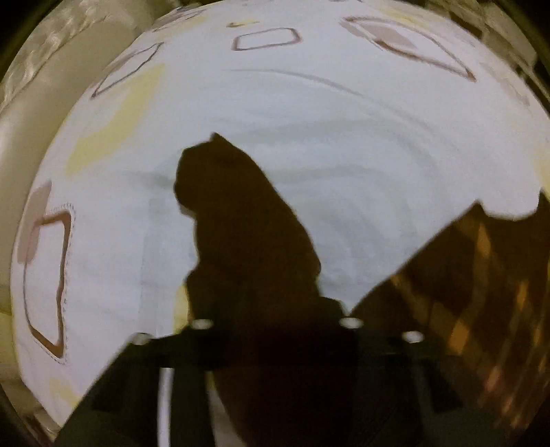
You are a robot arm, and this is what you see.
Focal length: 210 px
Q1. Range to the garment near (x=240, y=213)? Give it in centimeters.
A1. 12.7 cm.

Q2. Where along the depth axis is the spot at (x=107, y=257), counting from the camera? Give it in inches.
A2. 5.4 in.

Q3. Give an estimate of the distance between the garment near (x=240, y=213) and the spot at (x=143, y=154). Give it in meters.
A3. 0.131 m.

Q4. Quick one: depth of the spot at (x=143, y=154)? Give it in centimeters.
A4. 16.6 cm.

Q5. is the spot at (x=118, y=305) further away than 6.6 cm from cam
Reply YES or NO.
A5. YES.

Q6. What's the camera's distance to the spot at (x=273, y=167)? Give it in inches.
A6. 5.4 in.

